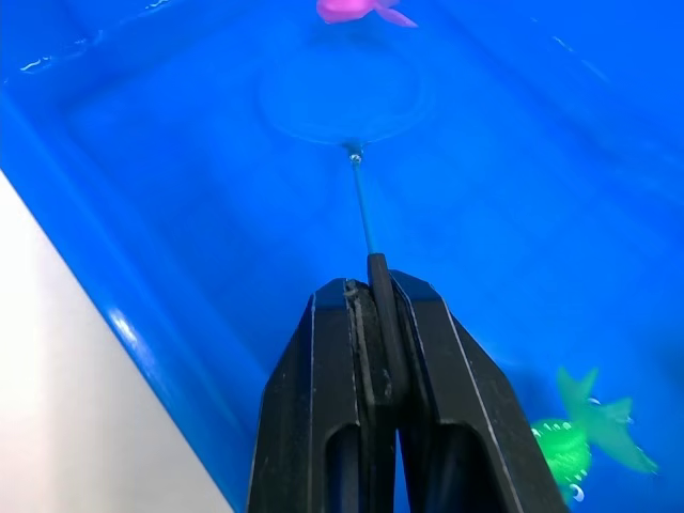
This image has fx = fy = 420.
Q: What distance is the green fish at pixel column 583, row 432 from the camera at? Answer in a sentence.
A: The z-distance from the camera to the green fish at pixel column 583, row 432 is 0.126 m.
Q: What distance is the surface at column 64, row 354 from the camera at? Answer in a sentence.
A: The z-distance from the camera to the surface at column 64, row 354 is 0.147 m.
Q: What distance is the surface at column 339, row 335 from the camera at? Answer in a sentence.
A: The z-distance from the camera to the surface at column 339, row 335 is 0.068 m.
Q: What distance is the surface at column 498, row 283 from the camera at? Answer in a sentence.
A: The z-distance from the camera to the surface at column 498, row 283 is 0.164 m.
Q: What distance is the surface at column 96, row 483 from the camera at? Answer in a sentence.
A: The z-distance from the camera to the surface at column 96, row 483 is 0.135 m.
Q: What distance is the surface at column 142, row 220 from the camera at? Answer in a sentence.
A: The z-distance from the camera to the surface at column 142, row 220 is 0.156 m.
